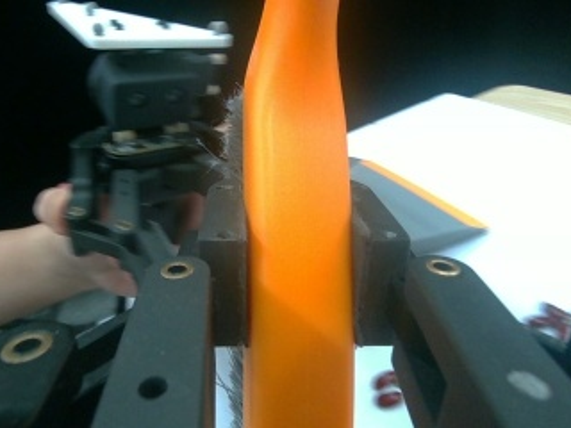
How far is the point at 361,395 from me, looking through this camera?
1. 40 mm 2. 241 mm 3. 72 mm 4. 132 mm
Answer: 2.
How far is the orange handle at 295,222 from me, looking through this camera?
1. 225 mm 2. 136 mm 3. 82 mm 4. 50 mm
Answer: 3.
How far is the point at 470,197 from me, looking through this camera?
1. 608 mm 2. 1617 mm 3. 373 mm 4. 991 mm
Answer: 3.
How far is the point at 529,252 from me, looking through this camera?
1. 169 mm 2. 303 mm
Answer: 2.
How far is the point at 382,254 from me, looking through this camera?
1. 56 mm 2. 115 mm 3. 80 mm 4. 39 mm
Answer: 3.
How far is the point at 104,136 from me, looking through this camera?
1. 209 mm 2. 118 mm
Answer: 1.
